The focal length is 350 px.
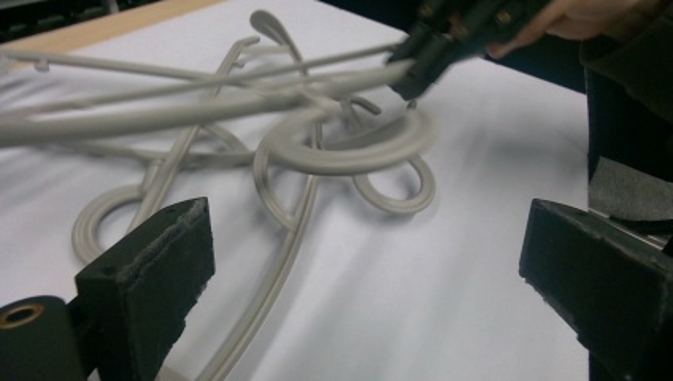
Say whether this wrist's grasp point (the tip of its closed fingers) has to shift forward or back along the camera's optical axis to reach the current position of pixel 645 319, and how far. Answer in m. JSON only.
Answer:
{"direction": "back", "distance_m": 0.052}

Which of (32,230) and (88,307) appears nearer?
(88,307)

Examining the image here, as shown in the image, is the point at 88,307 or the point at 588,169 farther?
the point at 588,169

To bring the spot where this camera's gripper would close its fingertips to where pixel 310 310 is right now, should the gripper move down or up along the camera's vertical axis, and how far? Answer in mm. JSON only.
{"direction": "down", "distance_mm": 63}

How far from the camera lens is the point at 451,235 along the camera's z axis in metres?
0.258

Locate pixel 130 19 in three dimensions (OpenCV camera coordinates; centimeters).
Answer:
(-27.7, -23.0, 45.9)

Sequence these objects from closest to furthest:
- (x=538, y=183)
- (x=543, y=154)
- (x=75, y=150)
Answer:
1. (x=75, y=150)
2. (x=538, y=183)
3. (x=543, y=154)

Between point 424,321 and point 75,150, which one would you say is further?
point 75,150

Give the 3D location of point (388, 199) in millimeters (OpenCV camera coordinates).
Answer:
(37, 6, 248)

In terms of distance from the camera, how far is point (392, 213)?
245 mm

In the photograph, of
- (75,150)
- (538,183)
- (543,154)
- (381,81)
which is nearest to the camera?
(381,81)

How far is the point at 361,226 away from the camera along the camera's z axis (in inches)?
9.89

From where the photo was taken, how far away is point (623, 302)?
0.215 ft

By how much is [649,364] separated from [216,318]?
184 millimetres

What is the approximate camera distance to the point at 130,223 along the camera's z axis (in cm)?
22.2

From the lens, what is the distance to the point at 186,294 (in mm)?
80

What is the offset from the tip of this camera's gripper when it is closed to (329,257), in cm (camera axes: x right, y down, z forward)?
(-1.4, 3.7, 11.6)

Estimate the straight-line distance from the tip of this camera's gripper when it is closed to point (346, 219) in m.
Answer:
0.141

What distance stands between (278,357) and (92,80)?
309 mm

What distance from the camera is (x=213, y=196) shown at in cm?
25.0

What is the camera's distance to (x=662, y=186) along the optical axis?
4.800 feet

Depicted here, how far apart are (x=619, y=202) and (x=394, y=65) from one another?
1.584 meters

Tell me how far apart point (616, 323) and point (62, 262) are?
25.3 cm

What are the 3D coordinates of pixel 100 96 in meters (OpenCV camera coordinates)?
(-0.212, -0.085, 0.307)

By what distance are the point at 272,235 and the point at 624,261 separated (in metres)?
0.196

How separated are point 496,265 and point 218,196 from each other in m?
0.206

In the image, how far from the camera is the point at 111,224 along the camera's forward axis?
0.221 metres
